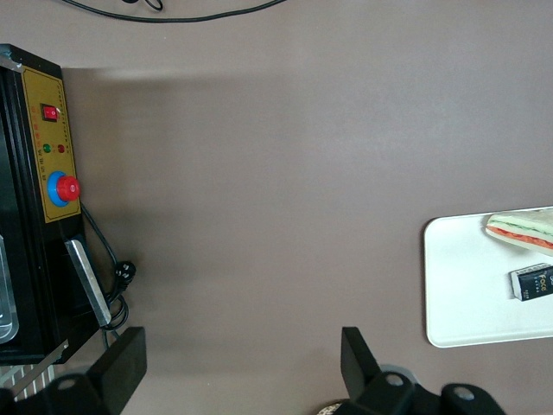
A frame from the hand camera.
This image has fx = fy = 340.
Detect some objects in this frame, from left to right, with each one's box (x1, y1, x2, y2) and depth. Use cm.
white tray: [424, 214, 553, 348]; 61.6 cm
sandwich: [486, 208, 553, 256]; 52.6 cm
small black box: [511, 264, 553, 301]; 59.2 cm

